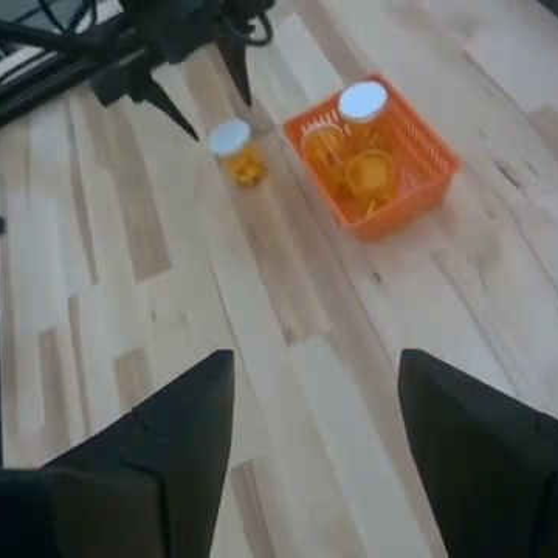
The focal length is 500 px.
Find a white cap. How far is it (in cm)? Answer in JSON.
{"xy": [363, 101], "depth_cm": 47.3}
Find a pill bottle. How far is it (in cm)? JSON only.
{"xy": [231, 146], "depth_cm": 50.9}
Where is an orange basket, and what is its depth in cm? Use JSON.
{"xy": [428, 163], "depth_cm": 47.6}
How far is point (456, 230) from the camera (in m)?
0.461
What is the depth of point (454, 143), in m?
0.503
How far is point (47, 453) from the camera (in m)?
0.495
